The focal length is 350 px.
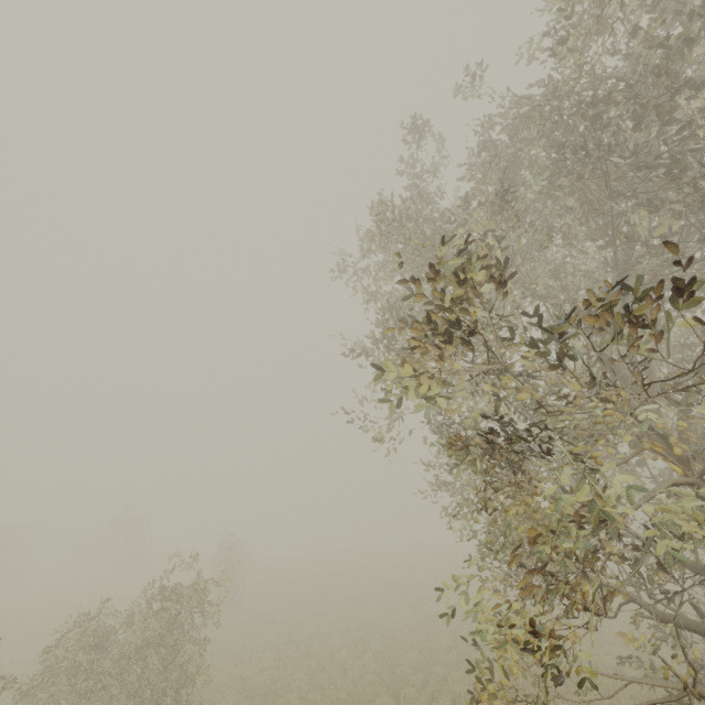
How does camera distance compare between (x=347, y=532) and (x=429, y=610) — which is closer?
(x=429, y=610)

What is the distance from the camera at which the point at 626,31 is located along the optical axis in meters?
6.14

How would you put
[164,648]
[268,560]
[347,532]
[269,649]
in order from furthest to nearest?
[347,532] > [268,560] > [269,649] > [164,648]

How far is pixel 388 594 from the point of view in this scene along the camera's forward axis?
2359cm

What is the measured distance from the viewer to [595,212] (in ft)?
20.6

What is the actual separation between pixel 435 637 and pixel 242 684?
308 inches

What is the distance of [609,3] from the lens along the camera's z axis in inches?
203

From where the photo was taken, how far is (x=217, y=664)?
46.6 feet

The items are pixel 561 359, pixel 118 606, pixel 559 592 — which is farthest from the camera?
pixel 118 606

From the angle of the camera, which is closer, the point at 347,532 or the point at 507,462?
the point at 507,462

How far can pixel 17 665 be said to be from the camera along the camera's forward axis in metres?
15.1

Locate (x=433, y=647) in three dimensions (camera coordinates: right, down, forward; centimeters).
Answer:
(342, 1245, 1490)

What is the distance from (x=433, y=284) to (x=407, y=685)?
1500 centimetres

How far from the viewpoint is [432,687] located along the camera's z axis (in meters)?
11.3

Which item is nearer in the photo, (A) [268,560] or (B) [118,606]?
(B) [118,606]

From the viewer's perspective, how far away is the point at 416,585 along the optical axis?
25125mm

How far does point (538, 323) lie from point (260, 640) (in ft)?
65.4

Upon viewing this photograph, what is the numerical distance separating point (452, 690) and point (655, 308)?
1449cm

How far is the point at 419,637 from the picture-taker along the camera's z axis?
52.9ft

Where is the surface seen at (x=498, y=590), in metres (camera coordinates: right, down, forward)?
(3.11, 5.07, 7.50)
